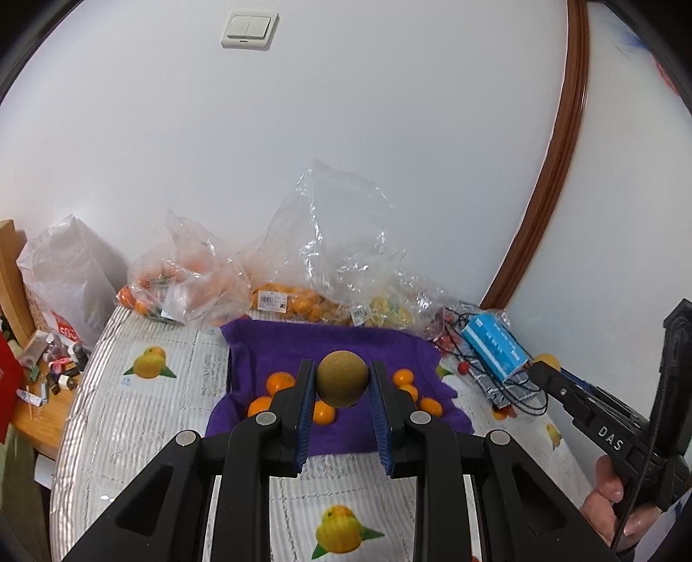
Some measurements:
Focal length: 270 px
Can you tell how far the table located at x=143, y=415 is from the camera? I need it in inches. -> 9.8 inches.
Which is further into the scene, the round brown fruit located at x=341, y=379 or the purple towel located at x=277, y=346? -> The purple towel.
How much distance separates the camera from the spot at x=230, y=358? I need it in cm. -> 34.1 centimetres.
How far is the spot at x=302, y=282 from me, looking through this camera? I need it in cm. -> 32.5 centimetres.
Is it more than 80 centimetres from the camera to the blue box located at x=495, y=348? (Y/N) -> N.
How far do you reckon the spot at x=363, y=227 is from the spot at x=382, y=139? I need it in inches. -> 8.4 inches.
